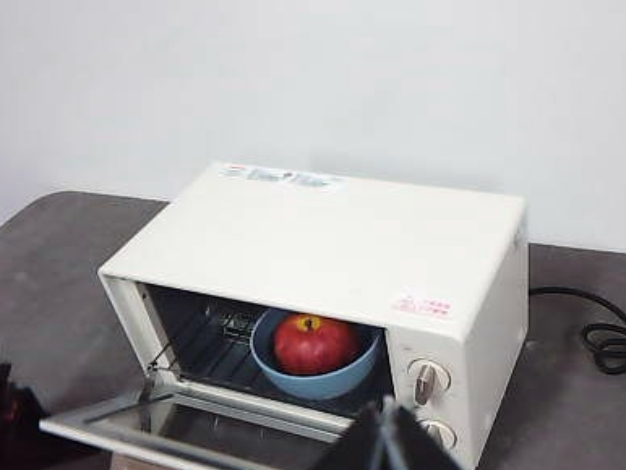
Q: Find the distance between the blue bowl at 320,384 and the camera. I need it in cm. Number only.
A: 62.9
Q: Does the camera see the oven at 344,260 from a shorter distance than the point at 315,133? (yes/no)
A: yes
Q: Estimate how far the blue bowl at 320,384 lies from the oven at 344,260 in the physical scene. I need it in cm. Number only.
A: 11.2
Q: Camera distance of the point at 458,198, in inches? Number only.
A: 27.6
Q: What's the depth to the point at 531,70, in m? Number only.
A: 0.816
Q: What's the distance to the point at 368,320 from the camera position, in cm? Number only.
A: 58.0
